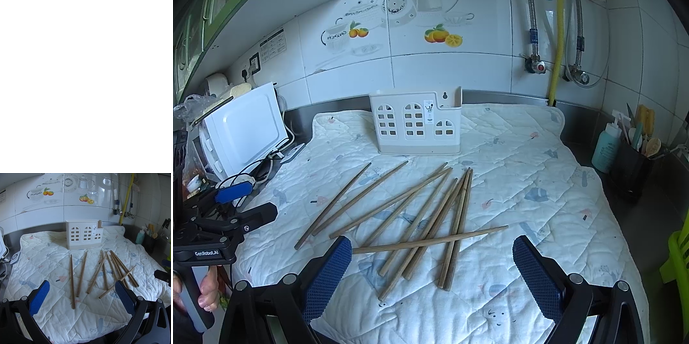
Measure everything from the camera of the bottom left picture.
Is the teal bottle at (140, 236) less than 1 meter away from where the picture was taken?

Yes.

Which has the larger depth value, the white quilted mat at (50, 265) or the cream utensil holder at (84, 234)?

The cream utensil holder.

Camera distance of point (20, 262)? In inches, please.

11.4 inches.

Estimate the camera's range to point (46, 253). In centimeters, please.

36.1 centimeters.

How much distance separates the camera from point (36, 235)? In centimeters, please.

41.8 centimeters.

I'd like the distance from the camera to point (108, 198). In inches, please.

17.6 inches.

